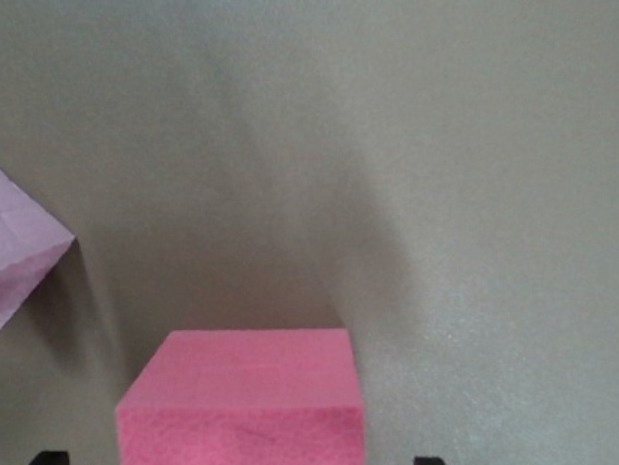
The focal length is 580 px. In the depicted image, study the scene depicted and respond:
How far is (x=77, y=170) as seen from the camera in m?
0.186

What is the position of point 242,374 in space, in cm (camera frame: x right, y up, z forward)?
(-1.8, -3.8, 15.2)

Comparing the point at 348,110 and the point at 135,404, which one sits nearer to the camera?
the point at 135,404

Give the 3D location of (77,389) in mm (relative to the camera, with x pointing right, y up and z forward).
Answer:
(-81, -55, 195)

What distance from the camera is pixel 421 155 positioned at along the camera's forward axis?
186 mm

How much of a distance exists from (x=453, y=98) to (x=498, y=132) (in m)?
0.018

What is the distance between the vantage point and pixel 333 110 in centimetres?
18.4

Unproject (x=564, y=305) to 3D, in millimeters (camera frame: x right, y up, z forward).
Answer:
(83, -24, 193)

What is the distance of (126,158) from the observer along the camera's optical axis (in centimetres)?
18.5

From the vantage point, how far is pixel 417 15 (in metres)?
0.181

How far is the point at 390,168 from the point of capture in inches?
7.36

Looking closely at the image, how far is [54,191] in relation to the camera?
0.186 metres

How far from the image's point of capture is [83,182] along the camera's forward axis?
0.186 m

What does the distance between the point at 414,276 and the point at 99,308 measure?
0.346 ft

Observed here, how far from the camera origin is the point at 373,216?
7.44 inches

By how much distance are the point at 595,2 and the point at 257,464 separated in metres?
0.164

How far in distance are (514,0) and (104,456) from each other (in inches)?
7.93

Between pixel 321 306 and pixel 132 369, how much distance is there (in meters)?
0.068

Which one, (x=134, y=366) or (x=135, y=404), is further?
(x=134, y=366)

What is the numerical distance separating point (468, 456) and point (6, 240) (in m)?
0.164

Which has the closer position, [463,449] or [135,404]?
[135,404]
